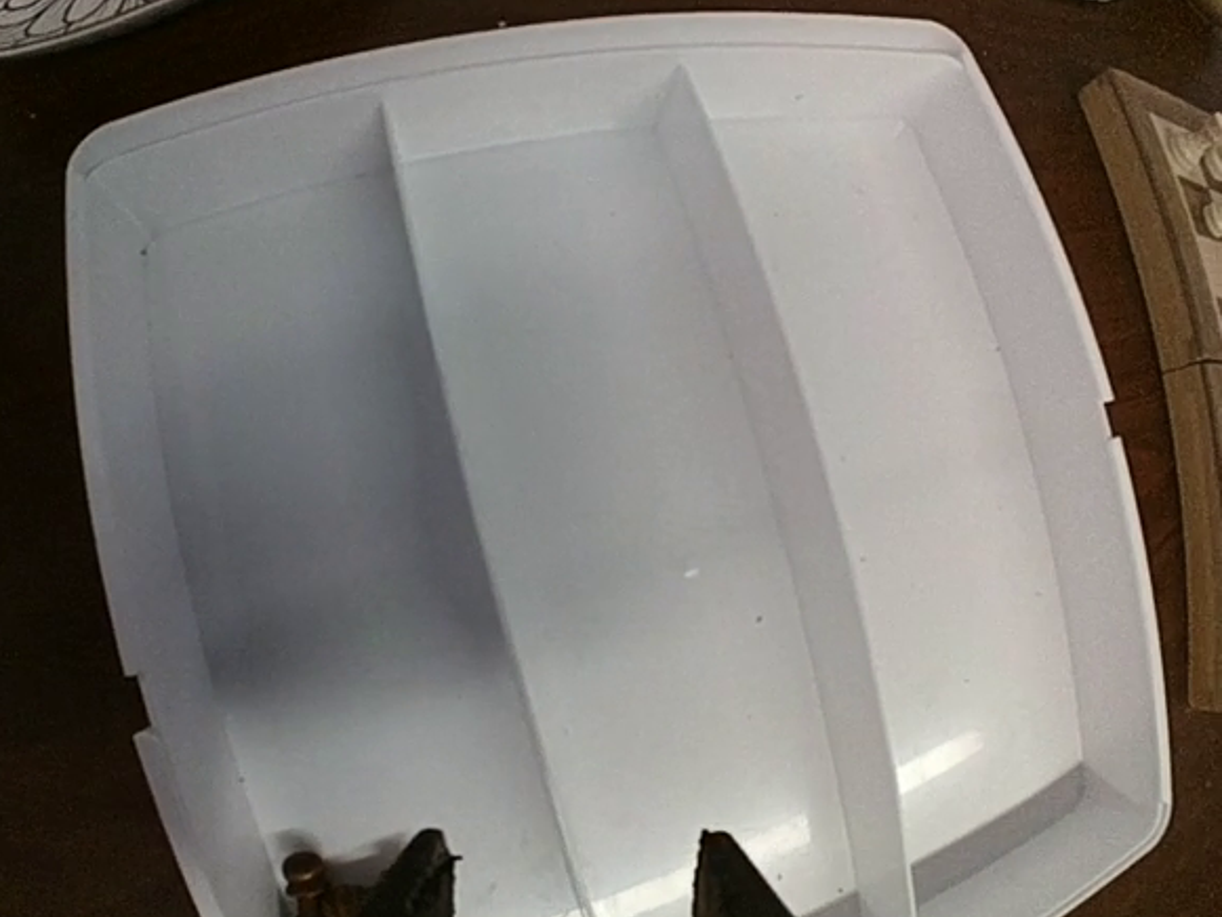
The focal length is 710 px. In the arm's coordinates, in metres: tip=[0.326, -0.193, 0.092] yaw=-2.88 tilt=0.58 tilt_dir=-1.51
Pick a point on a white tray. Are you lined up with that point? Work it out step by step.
White tray: pixel (606, 467)
Going straight down, the gripper lands at: (534, 752)
Gap right in the picture ≈ 0.018 m
Gap up in the picture ≈ 0.074 m
Picture right, in the arm's axes = (cos(yaw), sin(yaw)) = (cos(-2.88), sin(-2.88)) = (-0.966, -0.259)
Picture up, in the arm's axes = (-sin(yaw), cos(yaw)) = (0.259, -0.966)
Move = gap right × picture right + gap up × picture up = 0.018 × (-0.966, -0.259) + 0.074 × (0.259, -0.966) = (0.002, -0.076) m
Goal = tip + move = (0.326, -0.193) + (0.002, -0.076) = (0.328, -0.269) m
Distance to move = √(0.002² + (-0.076)²) = 0.076 m
Lined up (within 0.02 m)? 0.076 ≥ 0.02, so no
